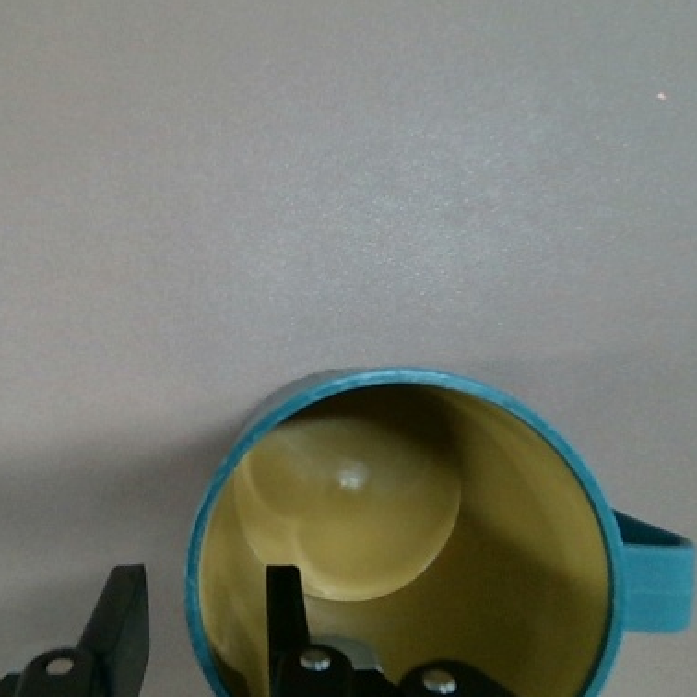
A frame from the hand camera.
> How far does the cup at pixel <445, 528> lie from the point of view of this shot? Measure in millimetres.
approx. 214mm
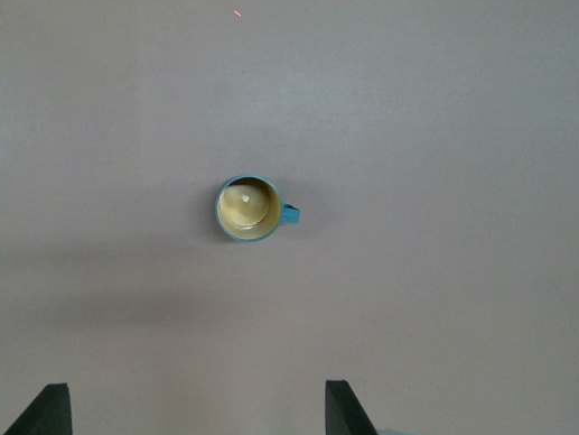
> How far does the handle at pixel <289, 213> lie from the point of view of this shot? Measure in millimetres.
approx. 578mm
